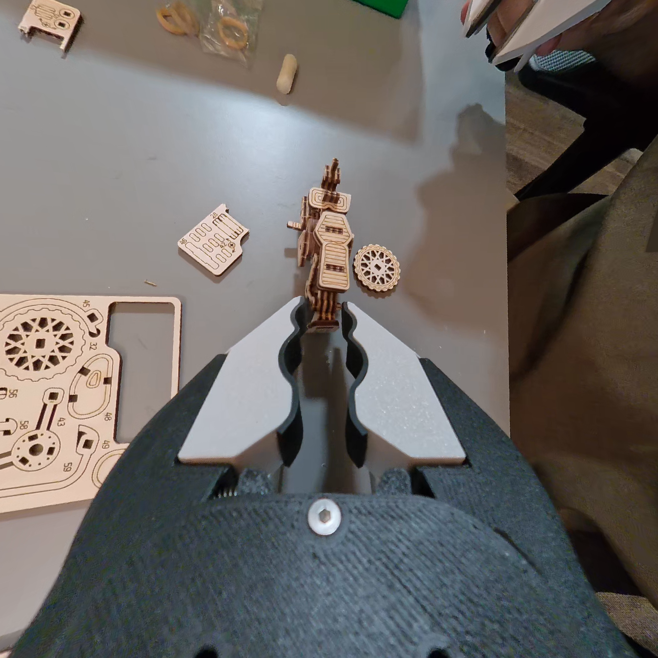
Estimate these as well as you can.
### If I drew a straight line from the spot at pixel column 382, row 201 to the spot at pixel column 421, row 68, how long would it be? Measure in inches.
6.0

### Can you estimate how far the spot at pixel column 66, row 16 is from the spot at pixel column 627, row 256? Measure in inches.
14.9

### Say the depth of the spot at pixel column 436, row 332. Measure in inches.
7.4

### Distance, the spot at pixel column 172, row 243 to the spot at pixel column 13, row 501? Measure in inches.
5.1

